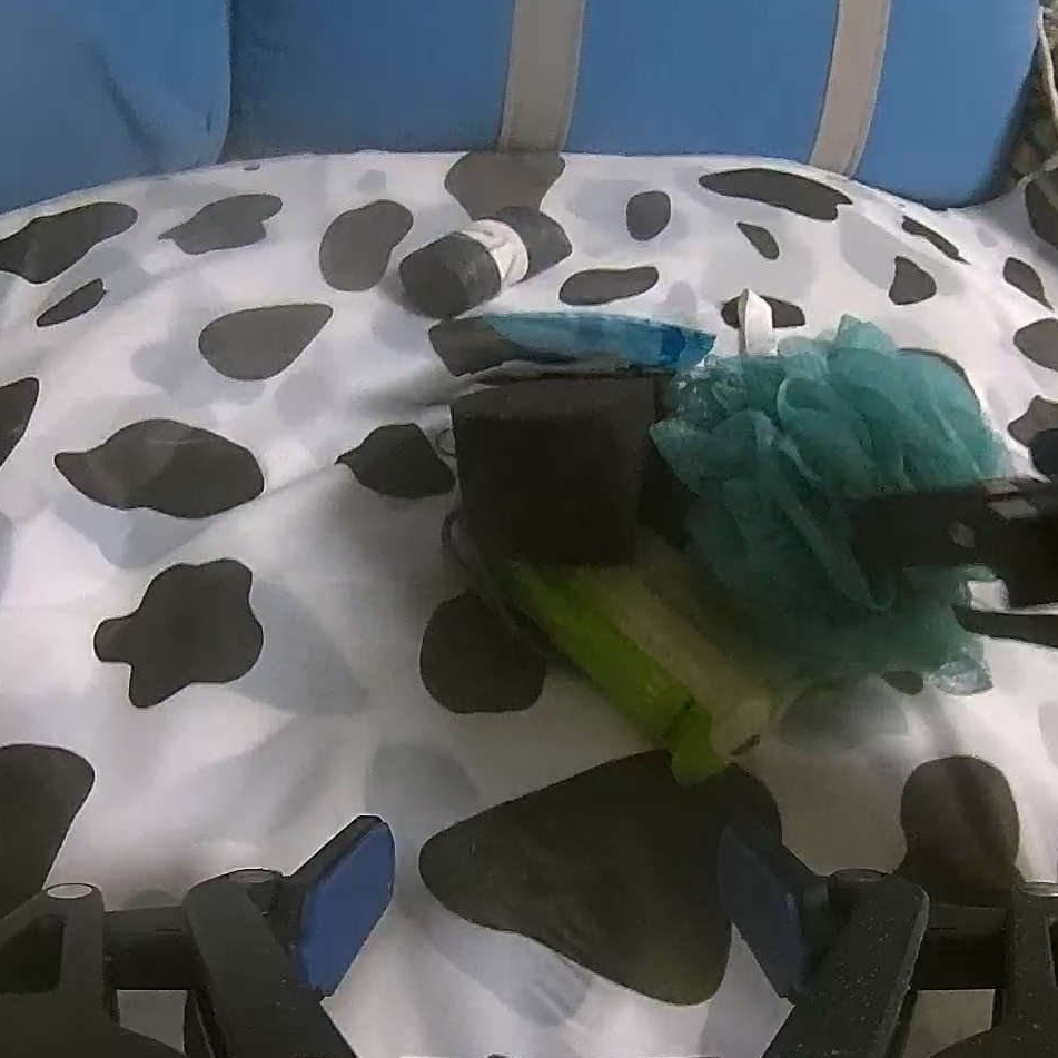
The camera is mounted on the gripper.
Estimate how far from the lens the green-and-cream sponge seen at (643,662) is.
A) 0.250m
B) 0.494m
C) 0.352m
A
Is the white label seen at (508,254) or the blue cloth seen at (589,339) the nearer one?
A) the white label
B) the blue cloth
B
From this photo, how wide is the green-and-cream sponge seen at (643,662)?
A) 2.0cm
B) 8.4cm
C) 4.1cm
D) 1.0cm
C
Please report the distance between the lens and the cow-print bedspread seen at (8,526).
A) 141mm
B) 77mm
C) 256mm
C
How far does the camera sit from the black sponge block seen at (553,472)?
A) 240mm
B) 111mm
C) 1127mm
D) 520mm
A
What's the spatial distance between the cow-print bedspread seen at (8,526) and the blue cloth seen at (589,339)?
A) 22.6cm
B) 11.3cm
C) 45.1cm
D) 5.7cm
A
